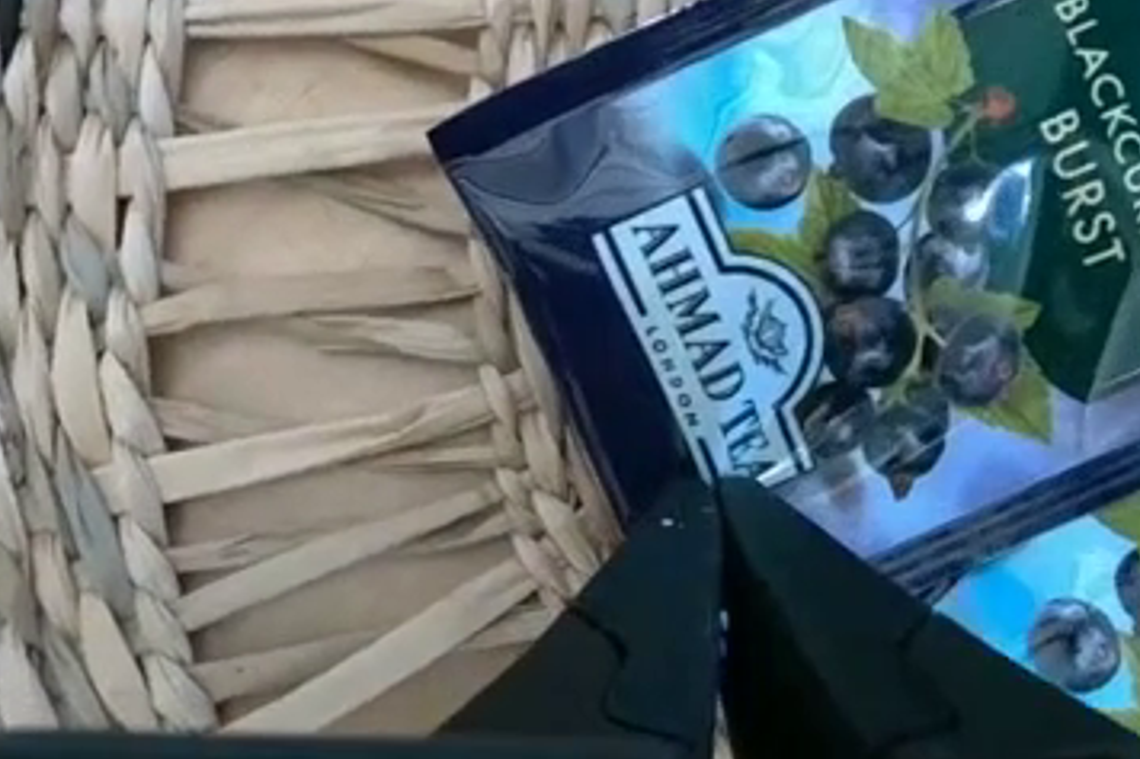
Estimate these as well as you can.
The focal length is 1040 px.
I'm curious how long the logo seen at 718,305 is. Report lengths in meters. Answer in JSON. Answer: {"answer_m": 0.030}
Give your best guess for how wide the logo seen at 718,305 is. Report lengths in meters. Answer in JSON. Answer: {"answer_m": 0.017}
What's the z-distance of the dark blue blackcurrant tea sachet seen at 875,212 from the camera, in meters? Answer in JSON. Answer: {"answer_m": 0.102}
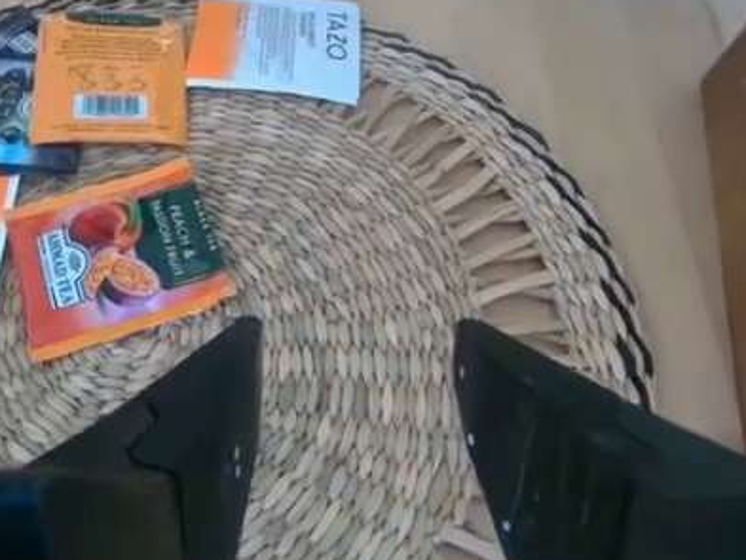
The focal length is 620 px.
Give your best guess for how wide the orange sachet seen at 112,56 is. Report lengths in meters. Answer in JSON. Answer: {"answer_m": 0.064}
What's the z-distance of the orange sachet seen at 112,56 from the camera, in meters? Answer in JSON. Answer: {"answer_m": 0.281}
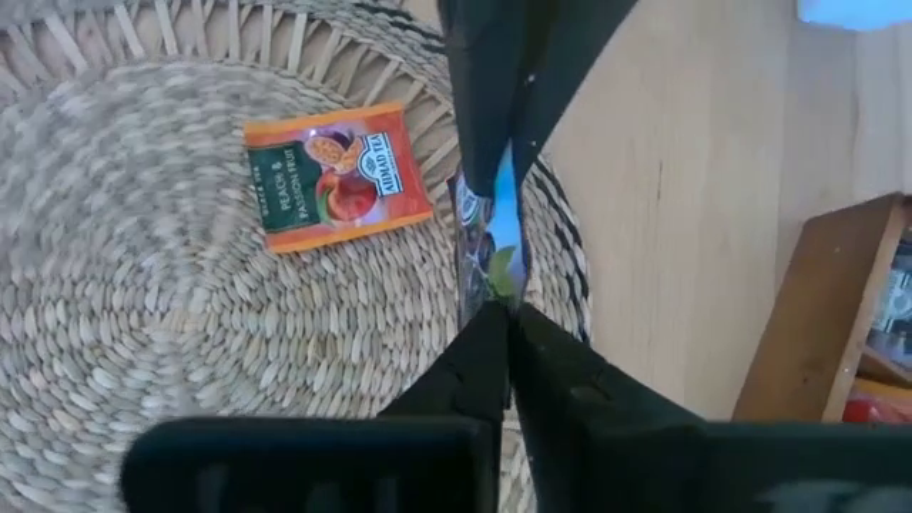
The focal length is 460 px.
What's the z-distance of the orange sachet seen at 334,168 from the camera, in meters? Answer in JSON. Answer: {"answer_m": 0.219}
